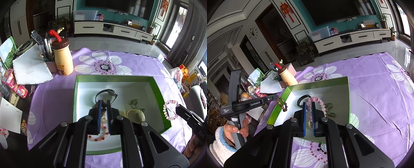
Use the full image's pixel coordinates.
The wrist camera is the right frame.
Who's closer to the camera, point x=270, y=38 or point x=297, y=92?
Point x=297, y=92
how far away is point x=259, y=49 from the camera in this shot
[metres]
2.4 m
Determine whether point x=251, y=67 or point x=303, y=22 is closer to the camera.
Point x=303, y=22
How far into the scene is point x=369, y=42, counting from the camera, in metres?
1.3 m
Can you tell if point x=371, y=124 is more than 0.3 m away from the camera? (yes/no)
No
